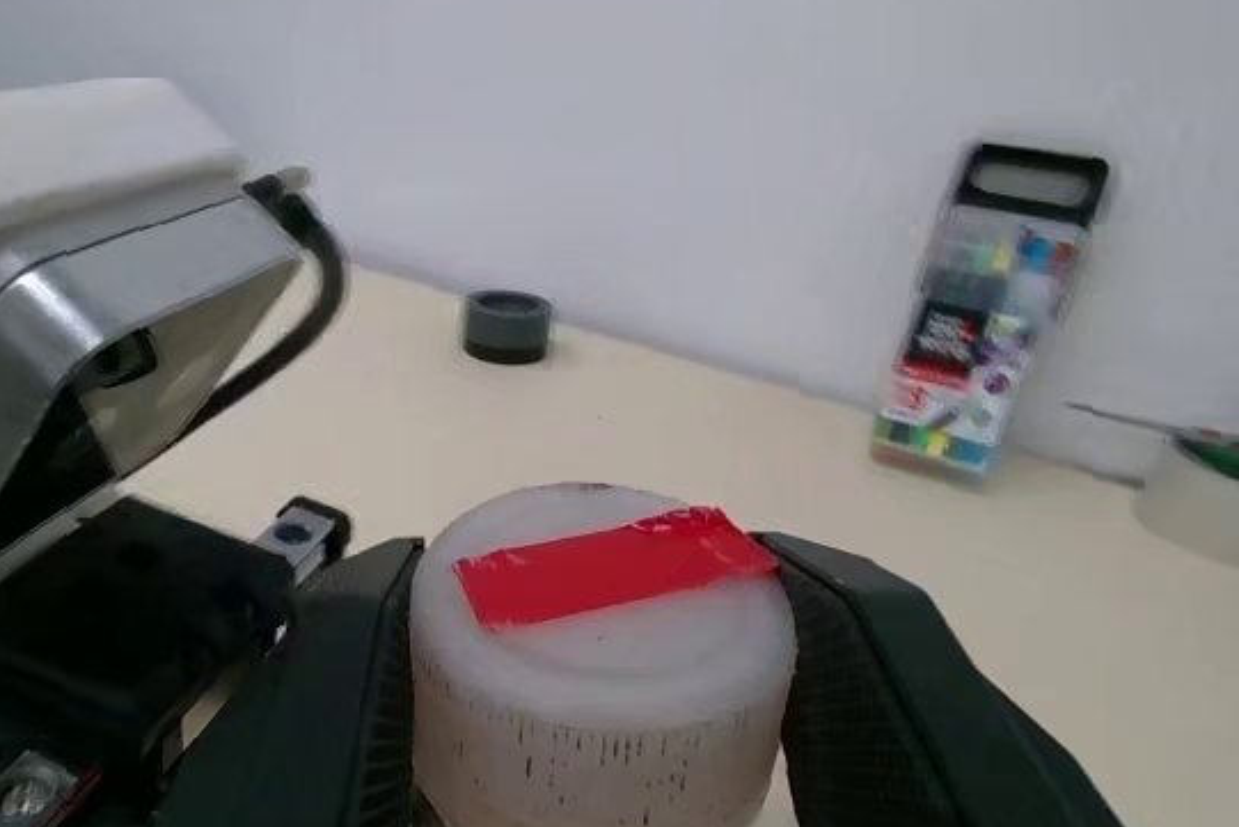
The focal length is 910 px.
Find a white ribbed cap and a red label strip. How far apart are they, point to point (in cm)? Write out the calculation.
White ribbed cap: pixel (594, 750), depth ≈ 7.9 cm
Red label strip: pixel (685, 548), depth ≈ 9.3 cm
Difference across the image ≈ 2.0 cm
Depth difference = 9.3 − 7.9 = 1.4 cm
Total distance = √(difference across the image² + depth difference²) = √(2.0² + 1.4²) = 2.4 cm
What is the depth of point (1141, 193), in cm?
52.3
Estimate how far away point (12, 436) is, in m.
0.09
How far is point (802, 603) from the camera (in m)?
0.09
